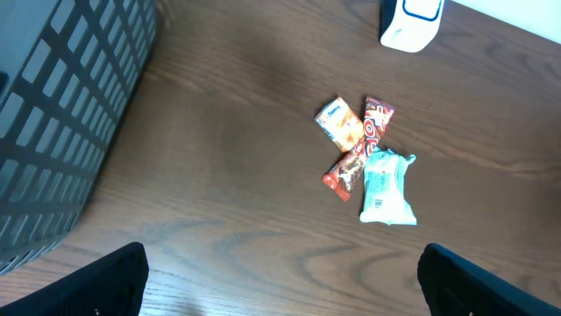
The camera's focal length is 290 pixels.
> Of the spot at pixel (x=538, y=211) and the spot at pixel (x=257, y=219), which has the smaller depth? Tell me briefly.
The spot at pixel (x=257, y=219), it seems.
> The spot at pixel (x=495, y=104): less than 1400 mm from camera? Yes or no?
yes
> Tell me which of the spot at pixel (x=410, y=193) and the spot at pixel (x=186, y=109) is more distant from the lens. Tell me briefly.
The spot at pixel (x=410, y=193) is the more distant one.
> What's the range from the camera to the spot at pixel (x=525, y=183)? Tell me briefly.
It's roughly 555 mm from the lens.
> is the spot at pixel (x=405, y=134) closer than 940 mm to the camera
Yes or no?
yes
